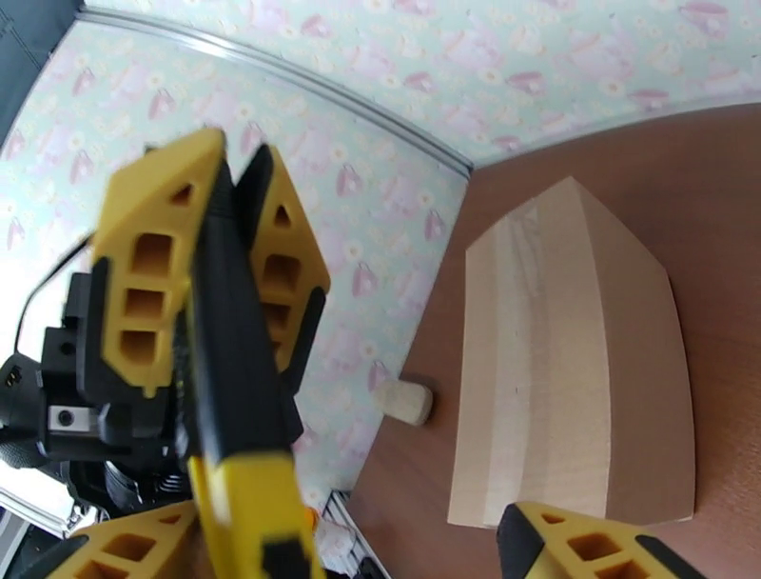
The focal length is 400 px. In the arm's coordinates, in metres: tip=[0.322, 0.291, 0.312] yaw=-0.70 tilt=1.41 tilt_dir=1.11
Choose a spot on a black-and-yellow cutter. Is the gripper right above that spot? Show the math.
Black-and-yellow cutter: pixel (228, 286)
Spot straight below the gripper: (679, 527)
Error right in the picture ~ 0.026 m (measured in the arm's xy plane; from this camera angle, the point appears left of the landing spot)
Error up in the picture ~ 0.028 m
Picture right, in the arm's axes = (cos(yaw), sin(yaw)) = (cos(-0.70), sin(-0.70)) = (0.765, -0.644)
Picture up, in the arm's axes = (-sin(yaw), cos(yaw)) = (0.644, 0.765)
Move = error right * picture right + error up * picture up = 0.026 * (0.765, -0.644) + 0.028 * (0.644, 0.765) = (0.038, 0.005) m
New position = tip + move = (0.322, 0.291) + (0.038, 0.005) = (0.360, 0.296) m
Length of the move = sqrt(0.038**2 + 0.005**2) = 0.038 m
Lined up (within 0.02 m)? 0.038 >= 0.02, so no
